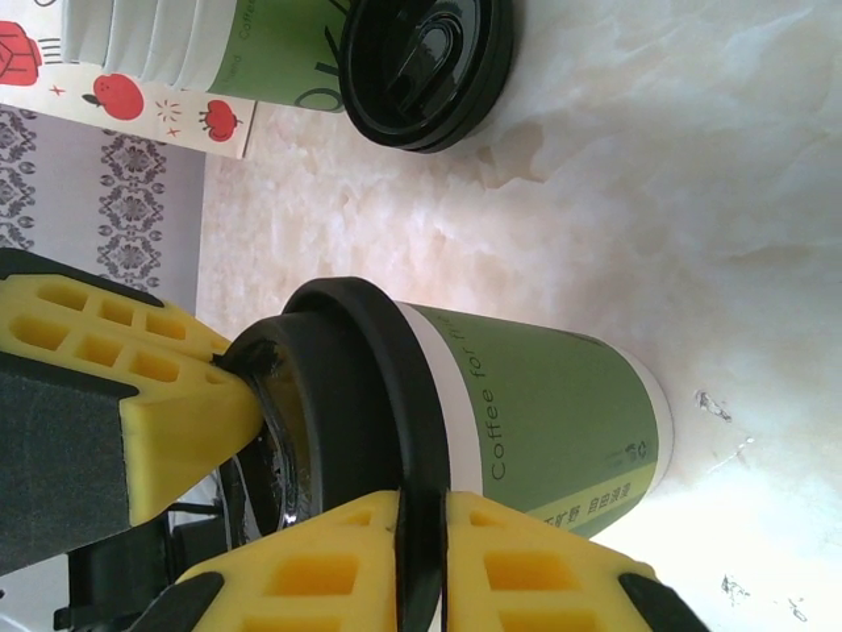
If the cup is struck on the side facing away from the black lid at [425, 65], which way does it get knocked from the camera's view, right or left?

right

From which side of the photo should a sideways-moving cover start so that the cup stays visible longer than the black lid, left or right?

right

